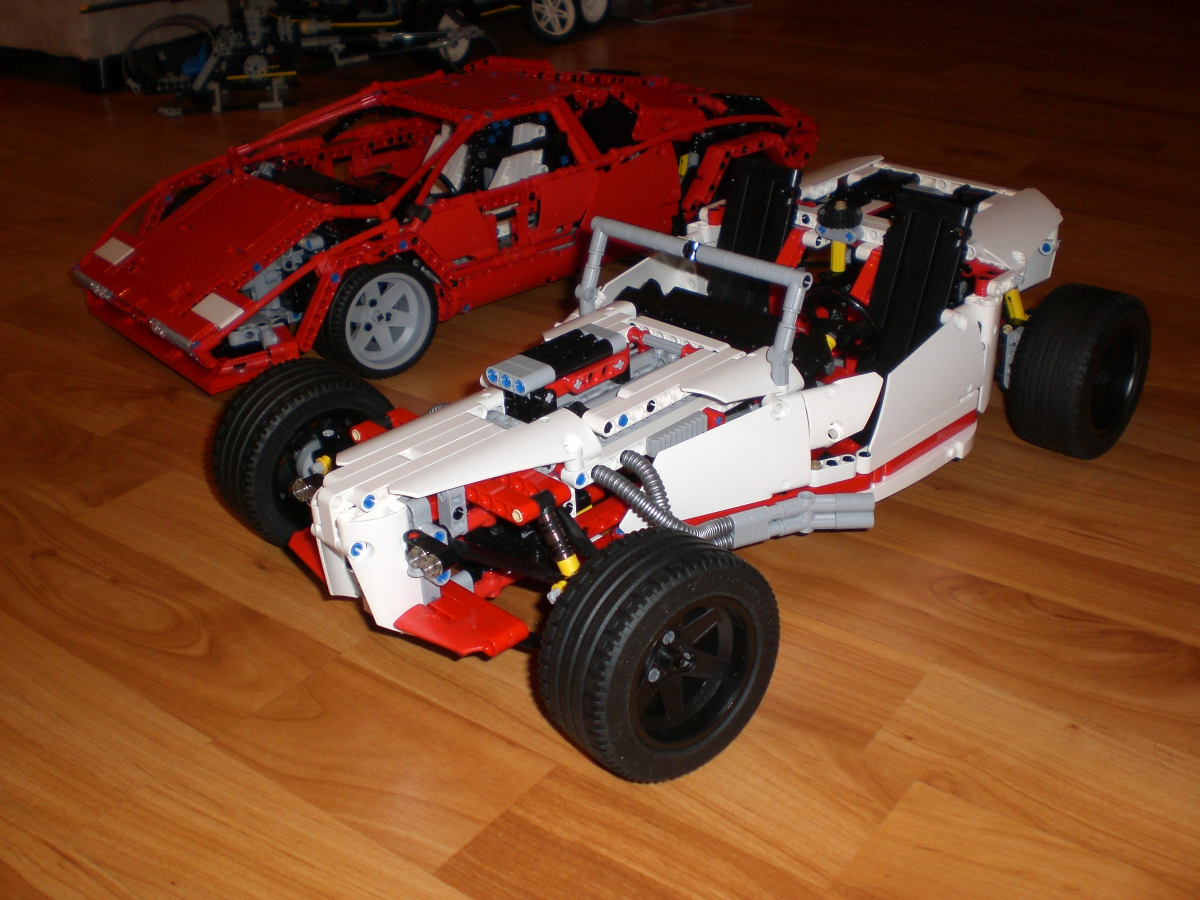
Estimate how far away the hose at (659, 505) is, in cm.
52.8
